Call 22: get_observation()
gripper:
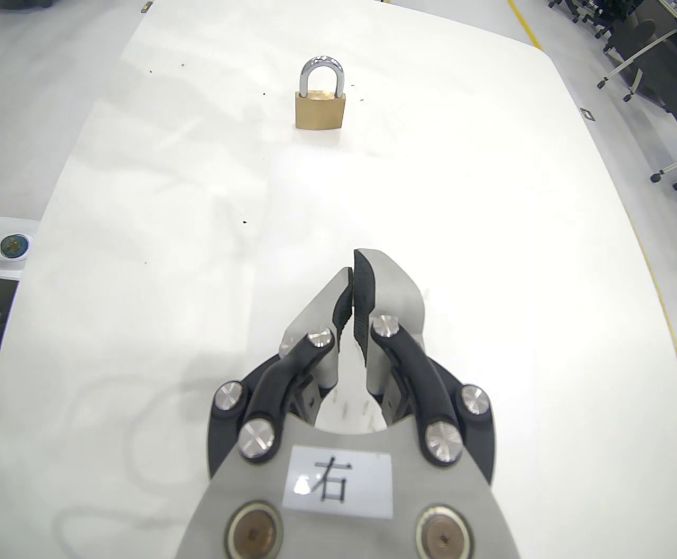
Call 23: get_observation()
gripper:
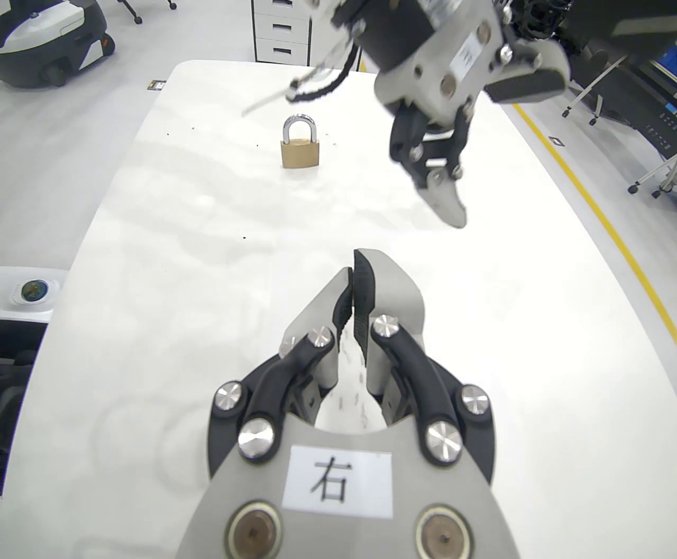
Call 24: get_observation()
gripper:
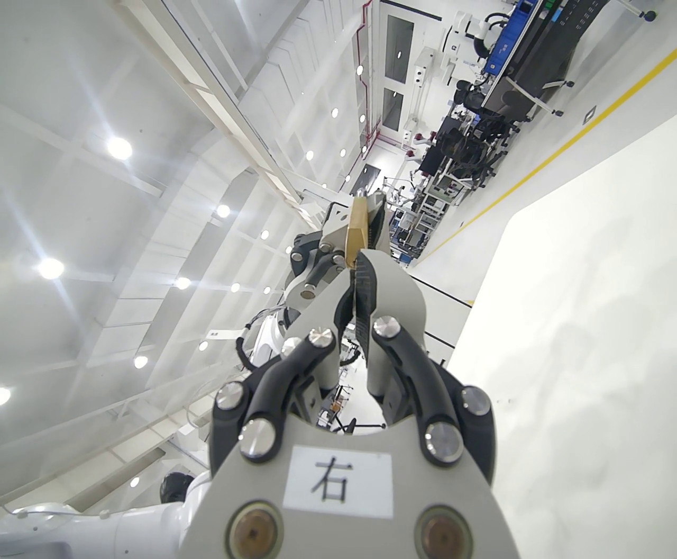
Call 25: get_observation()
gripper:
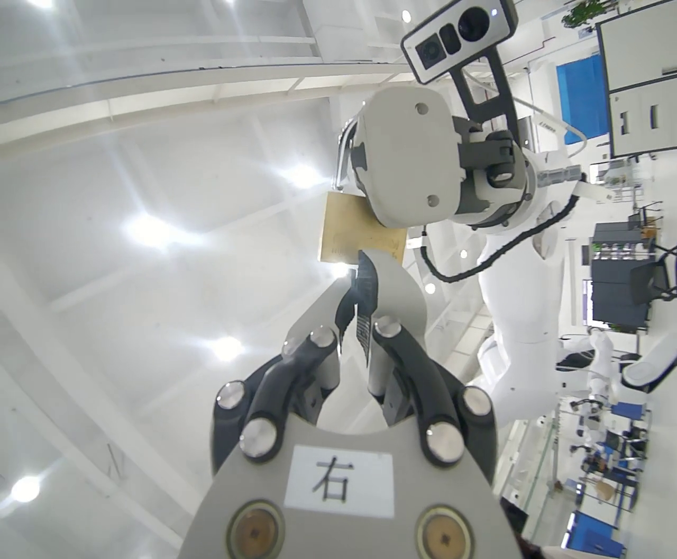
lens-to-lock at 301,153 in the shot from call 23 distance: 0.298 m.
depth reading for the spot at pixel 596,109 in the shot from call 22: 1.868 m.
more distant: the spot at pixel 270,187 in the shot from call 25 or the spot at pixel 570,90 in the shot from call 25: The spot at pixel 270,187 in the shot from call 25.
